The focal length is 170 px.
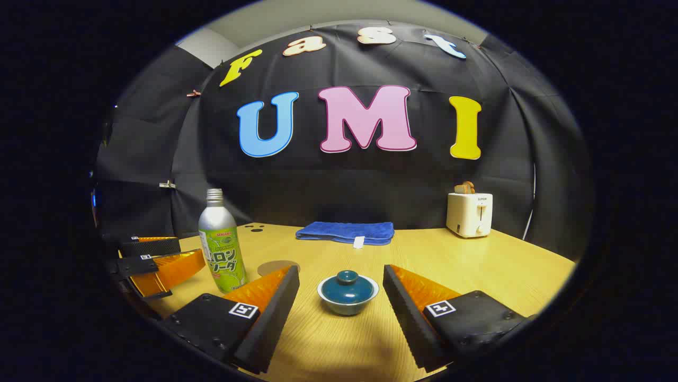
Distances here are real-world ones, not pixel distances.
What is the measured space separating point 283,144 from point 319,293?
661 mm

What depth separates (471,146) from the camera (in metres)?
0.527

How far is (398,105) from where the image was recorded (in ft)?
1.809

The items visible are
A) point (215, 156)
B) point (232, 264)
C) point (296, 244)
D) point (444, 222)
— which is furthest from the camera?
point (215, 156)

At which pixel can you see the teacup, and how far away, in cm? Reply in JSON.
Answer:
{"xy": [348, 296], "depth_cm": 17.0}

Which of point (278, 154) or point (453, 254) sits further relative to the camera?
point (278, 154)

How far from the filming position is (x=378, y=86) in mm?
544

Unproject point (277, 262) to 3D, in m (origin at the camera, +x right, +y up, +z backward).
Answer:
(-0.155, -0.188, -0.371)

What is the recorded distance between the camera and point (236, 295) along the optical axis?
8.1 centimetres

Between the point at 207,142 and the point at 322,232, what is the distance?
864 mm

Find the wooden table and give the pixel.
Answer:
(476,265)

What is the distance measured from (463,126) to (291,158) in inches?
29.91

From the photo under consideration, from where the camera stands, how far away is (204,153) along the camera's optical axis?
73.3cm

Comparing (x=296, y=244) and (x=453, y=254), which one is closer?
(x=453, y=254)

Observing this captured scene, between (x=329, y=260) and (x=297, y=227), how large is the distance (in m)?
0.421

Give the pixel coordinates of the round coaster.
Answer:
(278, 267)

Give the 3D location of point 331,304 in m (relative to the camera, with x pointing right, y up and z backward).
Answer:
(-0.011, -0.158, -0.174)

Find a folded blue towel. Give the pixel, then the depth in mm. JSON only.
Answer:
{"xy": [347, 232], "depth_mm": 630}

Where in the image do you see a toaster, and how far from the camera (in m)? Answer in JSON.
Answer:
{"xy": [469, 214], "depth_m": 0.445}

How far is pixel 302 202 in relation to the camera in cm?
75.2

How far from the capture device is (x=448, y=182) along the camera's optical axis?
60.7 cm

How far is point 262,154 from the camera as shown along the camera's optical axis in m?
0.691
